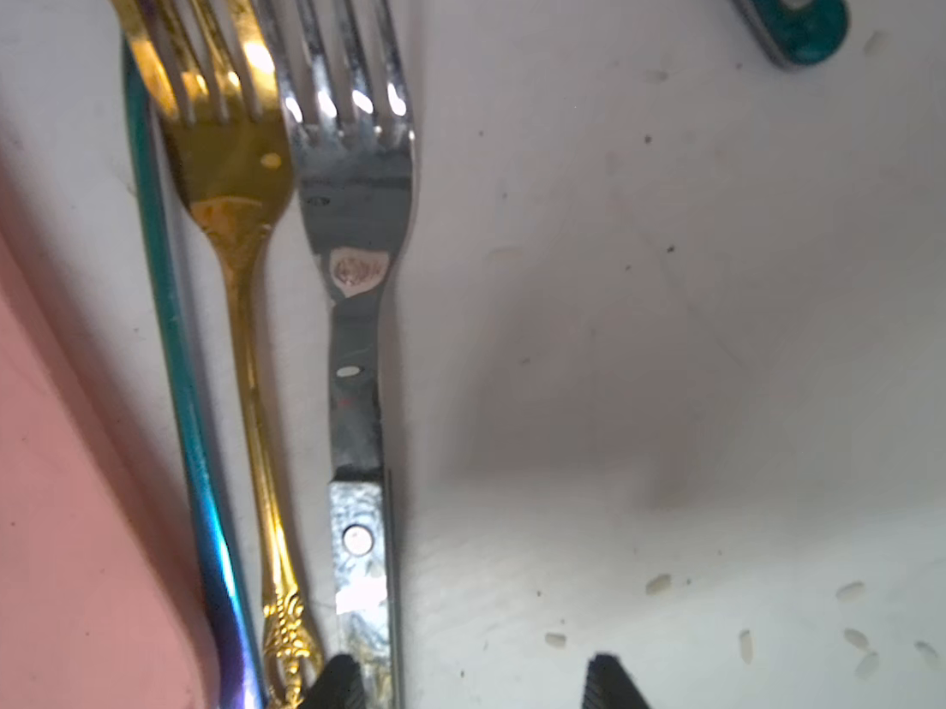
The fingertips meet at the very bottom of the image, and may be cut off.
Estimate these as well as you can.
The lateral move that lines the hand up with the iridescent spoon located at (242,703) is 0.055 meters left.
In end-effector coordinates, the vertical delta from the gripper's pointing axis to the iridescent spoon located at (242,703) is 0.041 meters down.
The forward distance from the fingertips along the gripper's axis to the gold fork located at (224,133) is 0.058 meters.
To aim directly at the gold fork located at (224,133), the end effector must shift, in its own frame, up.
